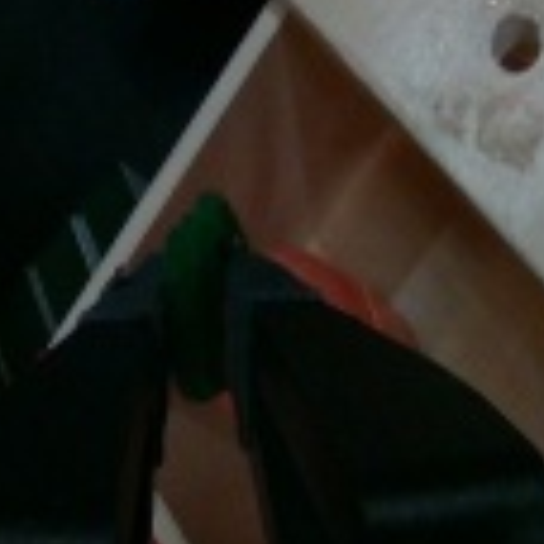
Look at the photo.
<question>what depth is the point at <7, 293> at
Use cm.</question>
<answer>In this image, the depth of the point at <7, 293> is roughly 26.9 centimeters.</answer>
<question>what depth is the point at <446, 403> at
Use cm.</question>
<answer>In this image, the depth of the point at <446, 403> is roughly 9.0 centimeters.</answer>
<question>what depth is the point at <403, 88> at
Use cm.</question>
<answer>In this image, the depth of the point at <403, 88> is roughly 15.7 centimeters.</answer>
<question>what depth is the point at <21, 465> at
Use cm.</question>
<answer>In this image, the depth of the point at <21, 465> is roughly 7.8 centimeters.</answer>
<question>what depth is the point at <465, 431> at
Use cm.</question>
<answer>In this image, the depth of the point at <465, 431> is roughly 8.4 centimeters.</answer>
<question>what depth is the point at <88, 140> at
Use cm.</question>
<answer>In this image, the depth of the point at <88, 140> is roughly 31.6 centimeters.</answer>
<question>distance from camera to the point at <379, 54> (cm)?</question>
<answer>The range from the camera to the point at <379, 54> is 16.0 centimeters.</answer>
